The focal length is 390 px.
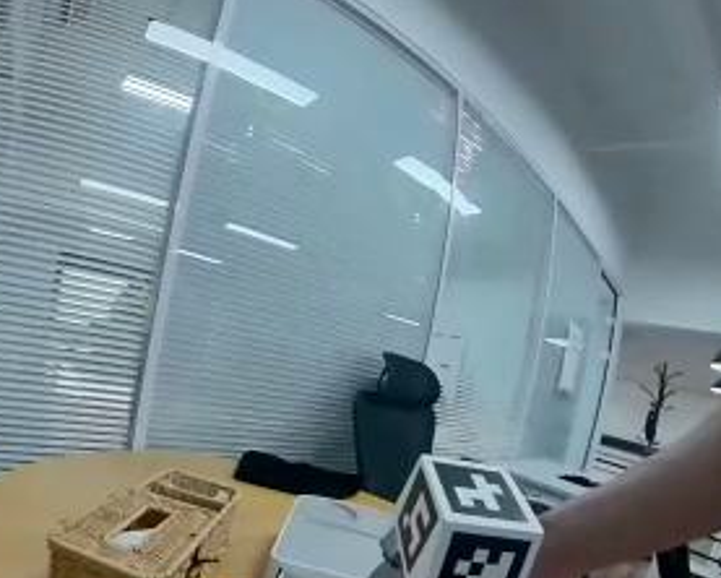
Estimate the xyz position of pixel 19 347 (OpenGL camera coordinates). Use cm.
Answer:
(-71.6, -8.7, -63.0)

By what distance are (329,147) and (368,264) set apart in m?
0.39

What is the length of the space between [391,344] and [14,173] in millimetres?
1245

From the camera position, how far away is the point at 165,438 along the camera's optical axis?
0.85m

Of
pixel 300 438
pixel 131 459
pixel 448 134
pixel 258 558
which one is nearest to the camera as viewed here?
pixel 258 558

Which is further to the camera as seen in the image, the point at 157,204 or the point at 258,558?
the point at 157,204

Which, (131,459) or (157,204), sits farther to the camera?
(157,204)

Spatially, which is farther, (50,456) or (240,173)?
(240,173)

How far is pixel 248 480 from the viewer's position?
2.571ft

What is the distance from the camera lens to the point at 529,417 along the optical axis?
235.0 centimetres

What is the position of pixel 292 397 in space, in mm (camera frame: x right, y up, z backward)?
(-190, -316, -1137)

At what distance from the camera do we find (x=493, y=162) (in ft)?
6.54

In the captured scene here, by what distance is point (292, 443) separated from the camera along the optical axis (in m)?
1.13

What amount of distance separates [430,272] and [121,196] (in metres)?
1.13

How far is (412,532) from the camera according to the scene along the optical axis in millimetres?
222

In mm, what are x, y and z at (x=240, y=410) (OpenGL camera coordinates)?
(-317, -327, -1012)

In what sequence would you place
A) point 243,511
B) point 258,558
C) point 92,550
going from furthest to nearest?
point 243,511 → point 258,558 → point 92,550

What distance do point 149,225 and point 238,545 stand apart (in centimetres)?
75.0

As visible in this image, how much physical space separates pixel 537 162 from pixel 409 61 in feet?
3.57

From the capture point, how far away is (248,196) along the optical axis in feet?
3.50

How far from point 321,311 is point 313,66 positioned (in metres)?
0.78

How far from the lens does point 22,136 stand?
2.202 ft

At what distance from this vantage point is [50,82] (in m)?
0.72
